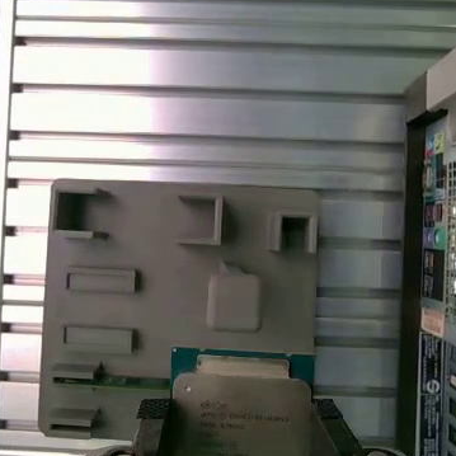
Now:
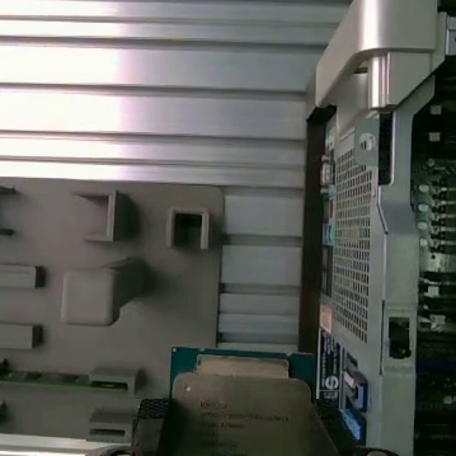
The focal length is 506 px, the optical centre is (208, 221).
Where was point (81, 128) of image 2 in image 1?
[176, 131]
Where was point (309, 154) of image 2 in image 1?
[409, 157]
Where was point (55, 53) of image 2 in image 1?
[148, 56]
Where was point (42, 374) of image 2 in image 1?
[141, 379]
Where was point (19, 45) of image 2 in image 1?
[112, 47]
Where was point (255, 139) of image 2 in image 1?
[351, 142]
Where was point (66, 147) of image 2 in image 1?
[161, 150]
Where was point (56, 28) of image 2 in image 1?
[149, 30]
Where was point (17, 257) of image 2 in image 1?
[113, 260]
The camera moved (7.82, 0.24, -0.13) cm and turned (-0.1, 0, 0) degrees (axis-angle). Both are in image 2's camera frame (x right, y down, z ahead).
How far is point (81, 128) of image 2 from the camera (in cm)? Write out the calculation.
In image 1: (176, 131)
Lens distortion: small
Corrected for the turn = (176, 131) rotated by (0.1, 0, 0) degrees = (176, 130)
Disparity in x = 176 − 81 = 95 px
Pixels from centre = 176 − 208 = -32 px
Depth = (focal length × move right − pixels from centre × move ahead) ÷ disparity = (506 × 7.82 − (-32) × (-0.13)) ÷ 95 = (3956.92 − 4.16) ÷ 95 = 3952.76 ÷ 95 = 41.6 cm
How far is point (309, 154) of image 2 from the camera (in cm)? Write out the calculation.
In image 1: (409, 157)
Lens distortion: small
Corrected for the turn = (409, 157) rotated by (0.1, 0, 0) degrees = (409, 156)
Disparity in x = 409 − 309 = 100 px
Pixels from centre = 409 − 208 = 201 px
Depth = (focal length × move right − pixels from centre × move ahead) ÷ disparity = (506 × 7.82 − 201 × (-0.13)) ÷ 100 = (3956.92 − (-26.13)) ÷ 100 = 3983.05 ÷ 100 = 39.8 cm
